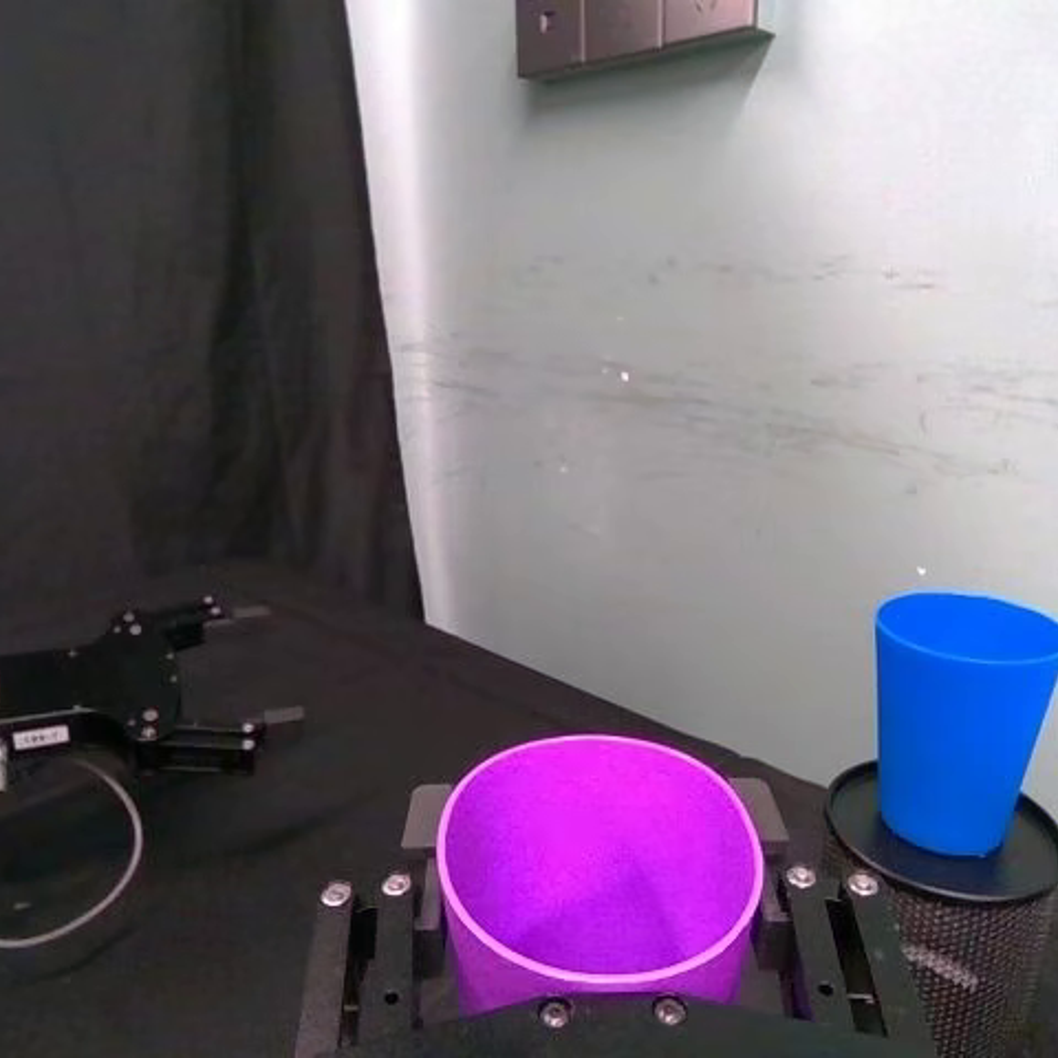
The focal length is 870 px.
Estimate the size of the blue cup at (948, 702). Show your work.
True span ≈ 9.4 cm
Edge pixels: (904, 837), (983, 599)
Apparent span = √((983 − 904)² + (837 − 599)²) = 251 px
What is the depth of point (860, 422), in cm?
74.2
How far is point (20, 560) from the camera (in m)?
0.82
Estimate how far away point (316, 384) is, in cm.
101.3
